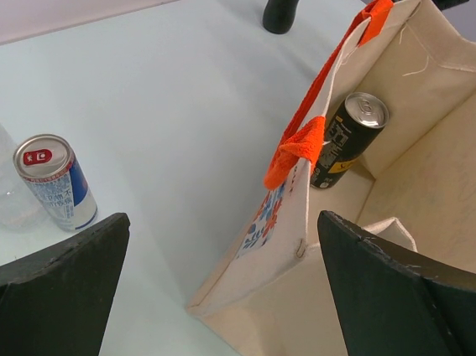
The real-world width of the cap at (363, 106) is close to 0.05 meters.
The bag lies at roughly 0.33 meters from the camera.
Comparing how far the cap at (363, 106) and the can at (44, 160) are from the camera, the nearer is the can.
